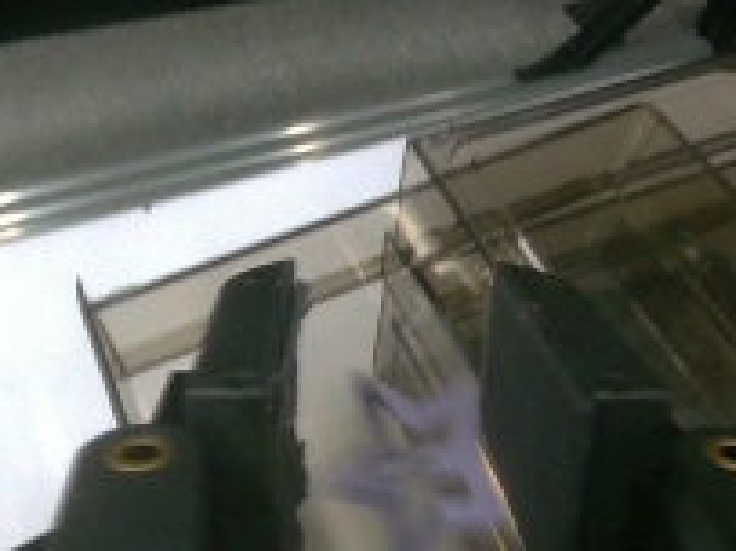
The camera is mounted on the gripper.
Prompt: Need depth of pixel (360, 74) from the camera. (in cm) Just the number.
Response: 125.4

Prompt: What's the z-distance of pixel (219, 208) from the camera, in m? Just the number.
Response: 0.288

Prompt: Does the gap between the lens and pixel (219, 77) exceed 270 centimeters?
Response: no

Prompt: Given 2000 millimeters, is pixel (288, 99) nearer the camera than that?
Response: yes

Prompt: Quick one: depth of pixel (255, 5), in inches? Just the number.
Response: 52.1

